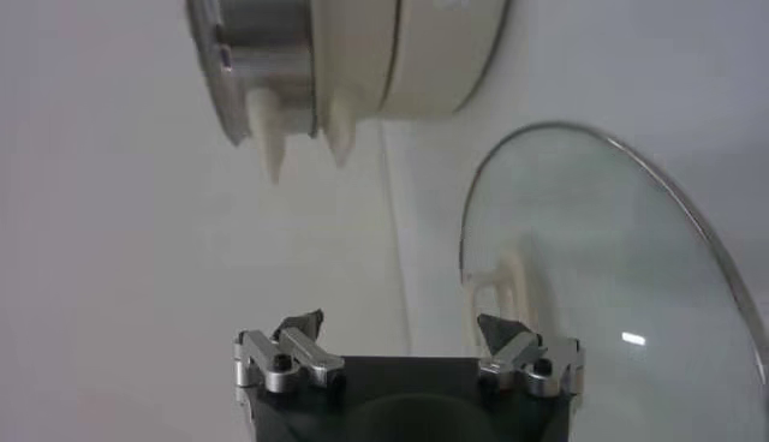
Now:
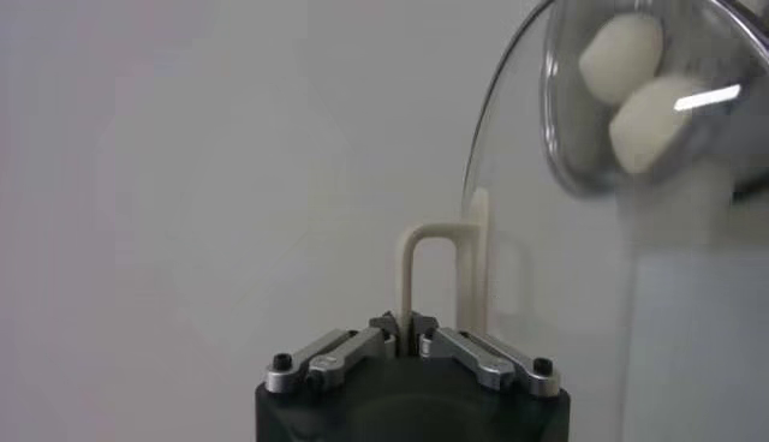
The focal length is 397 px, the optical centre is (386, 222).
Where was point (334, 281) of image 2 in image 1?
[109, 285]
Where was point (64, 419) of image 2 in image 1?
out of view
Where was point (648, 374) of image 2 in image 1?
[411, 294]
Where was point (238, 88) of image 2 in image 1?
out of view
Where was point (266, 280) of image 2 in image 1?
[27, 303]
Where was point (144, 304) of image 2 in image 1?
out of view
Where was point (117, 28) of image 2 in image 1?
out of view
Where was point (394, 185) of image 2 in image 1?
[152, 178]
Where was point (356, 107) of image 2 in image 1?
[92, 108]
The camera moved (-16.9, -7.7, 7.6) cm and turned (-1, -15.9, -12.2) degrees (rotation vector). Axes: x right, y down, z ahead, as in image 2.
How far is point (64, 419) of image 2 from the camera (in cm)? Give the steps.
Match in image 1: out of view, so can't triangulate
Depth ≈ 64.7 cm
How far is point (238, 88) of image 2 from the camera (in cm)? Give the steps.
Match in image 1: out of view, so can't triangulate
Depth ≈ 59.4 cm
